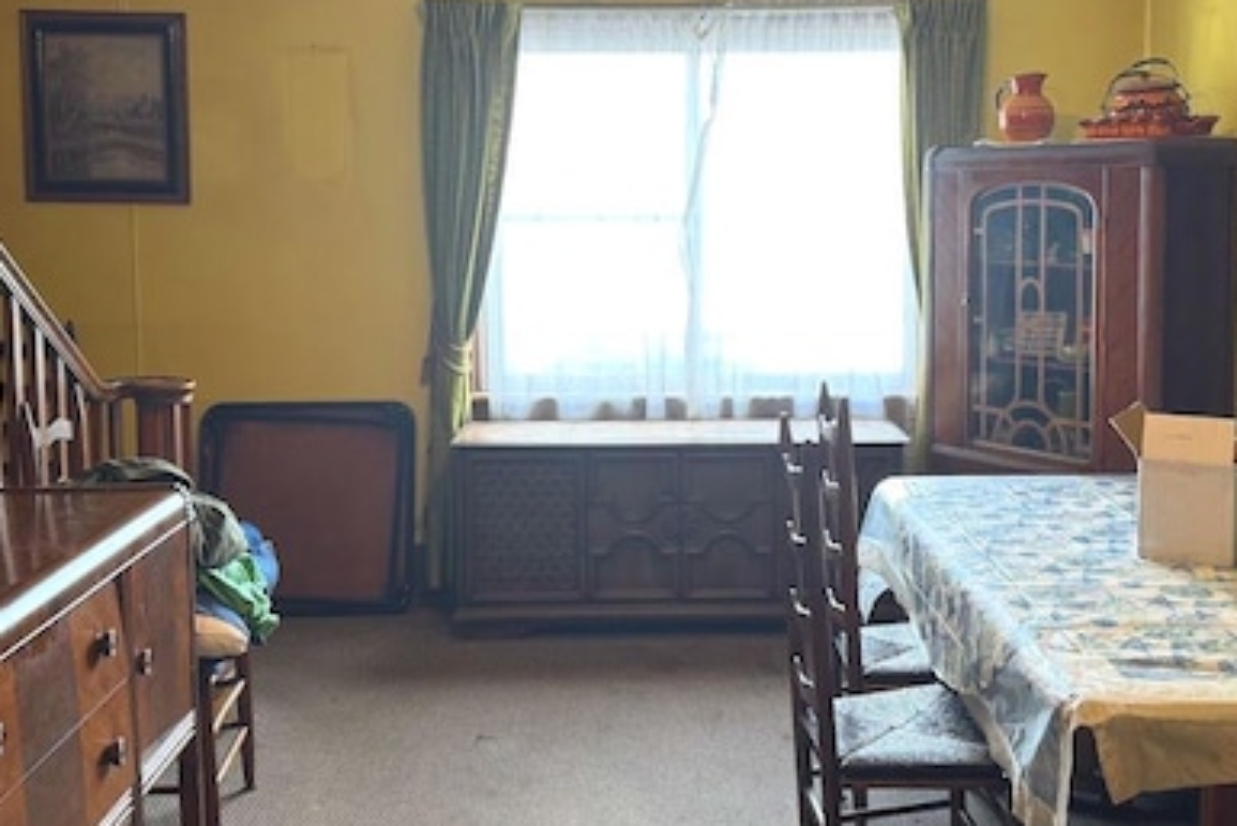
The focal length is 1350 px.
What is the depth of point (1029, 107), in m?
4.102
